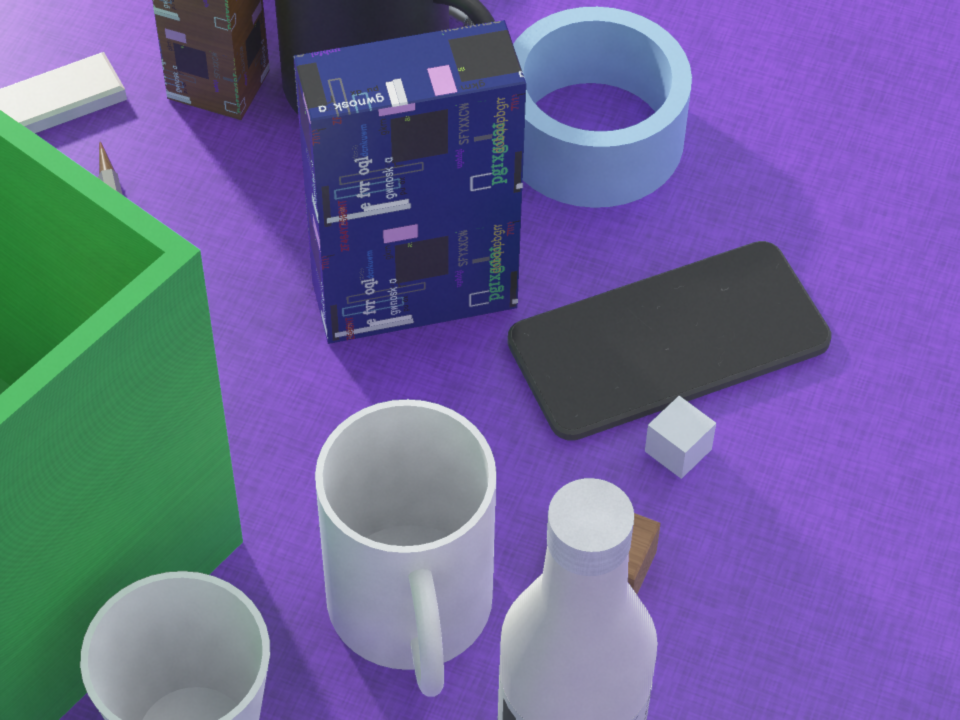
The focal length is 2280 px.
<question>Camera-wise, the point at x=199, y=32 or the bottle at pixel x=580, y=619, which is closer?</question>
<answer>the bottle at pixel x=580, y=619</answer>
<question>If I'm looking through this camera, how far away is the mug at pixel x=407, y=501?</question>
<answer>about 104.1 cm</answer>
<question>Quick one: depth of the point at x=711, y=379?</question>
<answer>about 110.2 cm</answer>
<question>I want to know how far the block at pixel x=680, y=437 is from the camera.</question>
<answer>about 106.5 cm</answer>
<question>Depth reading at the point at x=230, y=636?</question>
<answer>about 97.2 cm</answer>
